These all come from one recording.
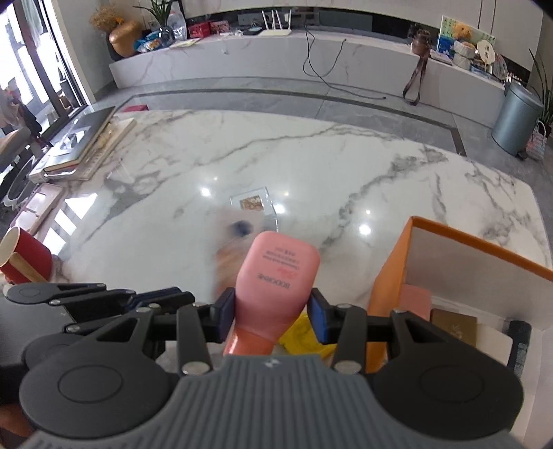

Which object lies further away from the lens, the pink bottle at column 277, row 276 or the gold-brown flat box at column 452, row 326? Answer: the gold-brown flat box
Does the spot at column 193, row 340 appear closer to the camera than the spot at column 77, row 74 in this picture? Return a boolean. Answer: true
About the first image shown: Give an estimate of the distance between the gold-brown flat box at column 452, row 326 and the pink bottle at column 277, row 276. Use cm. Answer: ~19.3 cm
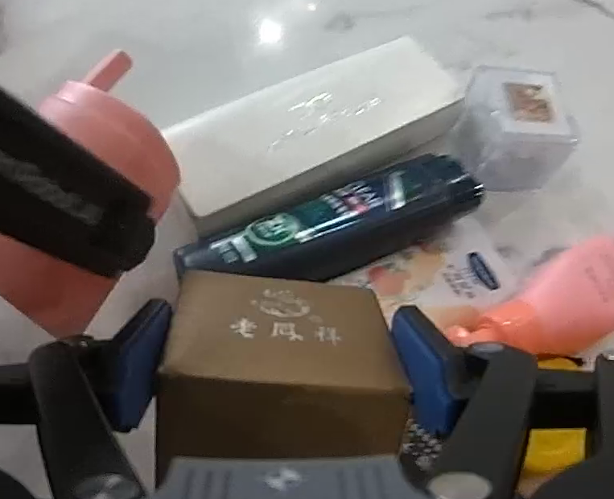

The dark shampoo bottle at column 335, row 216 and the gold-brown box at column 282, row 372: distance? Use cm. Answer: ~13.7 cm
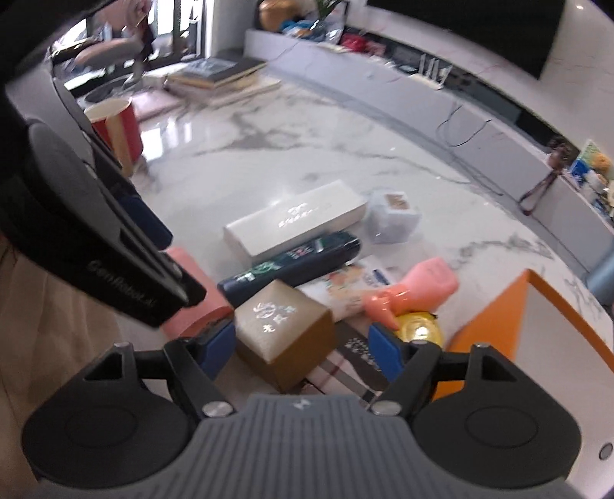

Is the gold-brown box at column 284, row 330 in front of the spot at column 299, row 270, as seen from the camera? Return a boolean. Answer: true
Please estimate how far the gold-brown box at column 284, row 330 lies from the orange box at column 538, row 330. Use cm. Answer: ~22.7 cm
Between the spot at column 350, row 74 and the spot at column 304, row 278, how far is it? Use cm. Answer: ~190.8 cm
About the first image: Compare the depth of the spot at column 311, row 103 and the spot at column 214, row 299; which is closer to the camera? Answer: the spot at column 214, row 299
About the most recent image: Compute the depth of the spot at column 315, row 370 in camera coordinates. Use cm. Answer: ~20.8 cm
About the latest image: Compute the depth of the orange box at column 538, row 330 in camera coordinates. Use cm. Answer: ~19.0 cm
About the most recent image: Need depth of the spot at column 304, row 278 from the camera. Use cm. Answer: ~25.3 cm
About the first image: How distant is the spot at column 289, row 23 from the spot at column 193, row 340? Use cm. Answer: ~188.1 cm
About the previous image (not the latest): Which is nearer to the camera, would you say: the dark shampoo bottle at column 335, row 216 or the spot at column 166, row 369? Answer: the spot at column 166, row 369
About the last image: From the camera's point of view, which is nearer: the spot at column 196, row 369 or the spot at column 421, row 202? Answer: the spot at column 196, row 369
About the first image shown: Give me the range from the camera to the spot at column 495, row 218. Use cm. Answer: ~30.6 cm
